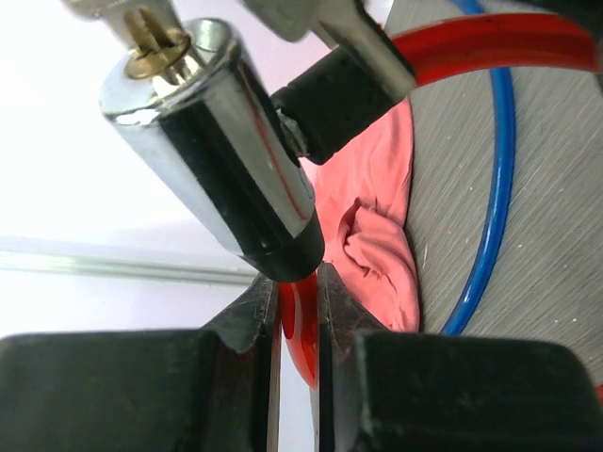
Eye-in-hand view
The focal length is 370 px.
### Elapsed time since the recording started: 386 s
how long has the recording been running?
It has been running for 386 s.

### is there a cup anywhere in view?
No, there's no cup in view.

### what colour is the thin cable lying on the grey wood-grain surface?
The thin cable is blue.

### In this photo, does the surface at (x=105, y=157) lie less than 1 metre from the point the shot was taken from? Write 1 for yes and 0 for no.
1

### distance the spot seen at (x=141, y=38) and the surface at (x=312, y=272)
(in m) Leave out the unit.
0.067

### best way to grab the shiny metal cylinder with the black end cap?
Grip firmly around the cylinder body, avoid pulling the cable.

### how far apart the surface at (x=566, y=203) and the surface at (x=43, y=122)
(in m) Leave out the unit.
0.713

